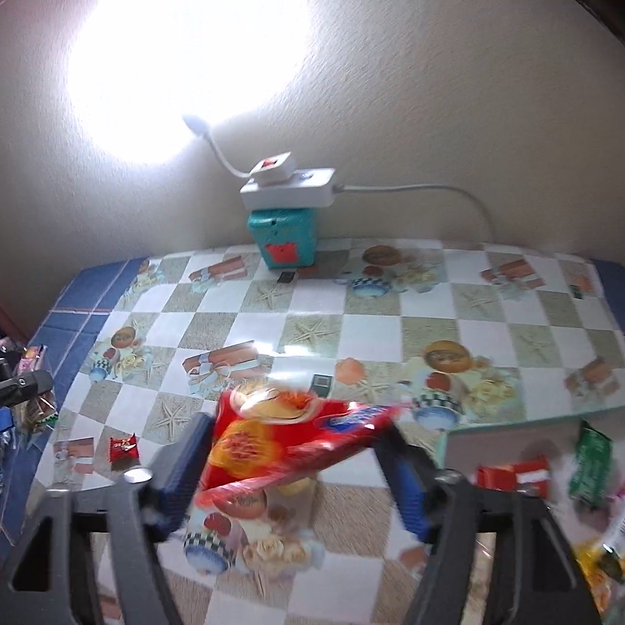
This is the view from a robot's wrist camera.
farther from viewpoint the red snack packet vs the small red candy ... the small red candy
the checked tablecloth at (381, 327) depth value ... 313 mm
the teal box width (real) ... 82 mm
